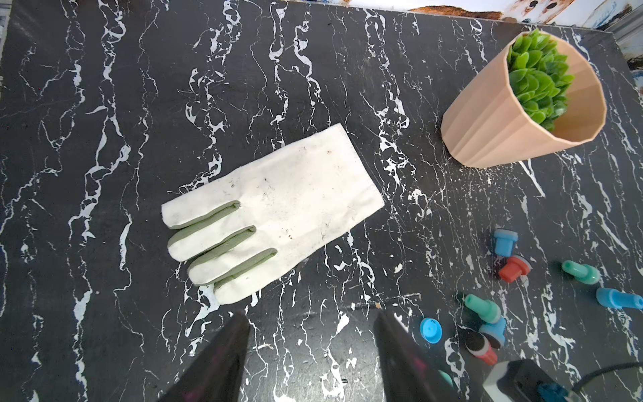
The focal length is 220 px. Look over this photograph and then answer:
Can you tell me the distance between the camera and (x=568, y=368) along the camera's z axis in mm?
313

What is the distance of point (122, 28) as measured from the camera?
0.306m

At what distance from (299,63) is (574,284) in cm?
52.9

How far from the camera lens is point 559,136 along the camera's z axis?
0.916 feet

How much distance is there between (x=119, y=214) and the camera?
0.844 feet

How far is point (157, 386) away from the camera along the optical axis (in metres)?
0.229

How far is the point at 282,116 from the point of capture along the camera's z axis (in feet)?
1.050

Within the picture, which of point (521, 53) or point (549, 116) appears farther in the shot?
point (549, 116)

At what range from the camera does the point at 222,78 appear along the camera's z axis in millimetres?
317

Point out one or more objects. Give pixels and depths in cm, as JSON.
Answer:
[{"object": "glove", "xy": [278, 209], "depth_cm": 28.1}]

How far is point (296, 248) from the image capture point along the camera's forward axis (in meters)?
0.276

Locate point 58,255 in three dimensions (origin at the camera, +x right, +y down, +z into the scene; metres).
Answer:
(-0.273, 0.059, 0.239)

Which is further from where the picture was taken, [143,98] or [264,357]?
[143,98]

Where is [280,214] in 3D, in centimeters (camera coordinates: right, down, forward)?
(-4.2, 2.1, 28.0)

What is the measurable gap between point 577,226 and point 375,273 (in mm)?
365

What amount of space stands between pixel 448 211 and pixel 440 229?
32mm

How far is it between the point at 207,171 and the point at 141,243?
0.105 m

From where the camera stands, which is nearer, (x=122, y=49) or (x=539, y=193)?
(x=122, y=49)
